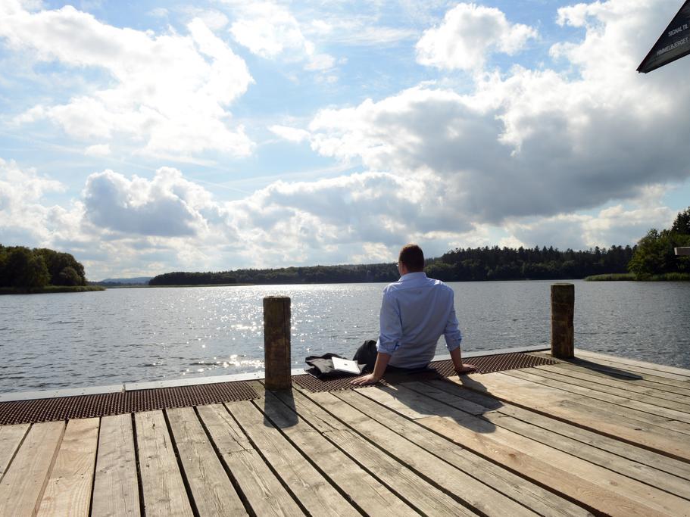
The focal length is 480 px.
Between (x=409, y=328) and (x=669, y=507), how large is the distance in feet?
10.4

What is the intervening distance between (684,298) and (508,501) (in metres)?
54.3

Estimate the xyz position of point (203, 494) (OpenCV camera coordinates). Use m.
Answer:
(-0.79, 1.32, 2.70)

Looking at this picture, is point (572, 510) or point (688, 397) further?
point (688, 397)

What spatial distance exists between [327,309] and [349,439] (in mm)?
51018

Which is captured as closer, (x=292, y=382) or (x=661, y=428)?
(x=661, y=428)

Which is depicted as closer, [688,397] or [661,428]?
[661,428]

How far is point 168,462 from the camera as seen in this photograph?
3.20 metres

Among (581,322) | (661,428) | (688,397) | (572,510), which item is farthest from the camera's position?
(581,322)

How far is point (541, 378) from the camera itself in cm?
541

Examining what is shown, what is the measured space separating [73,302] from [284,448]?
84336 millimetres

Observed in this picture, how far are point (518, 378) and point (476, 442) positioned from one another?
2273mm

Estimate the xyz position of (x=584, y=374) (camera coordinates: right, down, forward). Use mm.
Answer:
(2855, 1385, 5591)

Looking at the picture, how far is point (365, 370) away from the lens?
5869 mm

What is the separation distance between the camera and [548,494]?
2560mm

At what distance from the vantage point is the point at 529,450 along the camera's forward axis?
318 centimetres

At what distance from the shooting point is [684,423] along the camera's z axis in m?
3.70

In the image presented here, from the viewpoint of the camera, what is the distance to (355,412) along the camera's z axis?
420cm

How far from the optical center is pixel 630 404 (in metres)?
4.25

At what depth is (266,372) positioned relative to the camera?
5217 mm

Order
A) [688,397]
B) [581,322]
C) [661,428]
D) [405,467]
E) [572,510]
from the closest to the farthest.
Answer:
1. [572,510]
2. [405,467]
3. [661,428]
4. [688,397]
5. [581,322]

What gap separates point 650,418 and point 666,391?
1.15m

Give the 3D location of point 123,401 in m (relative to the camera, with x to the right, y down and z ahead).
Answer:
(-2.18, 1.41, 4.78)
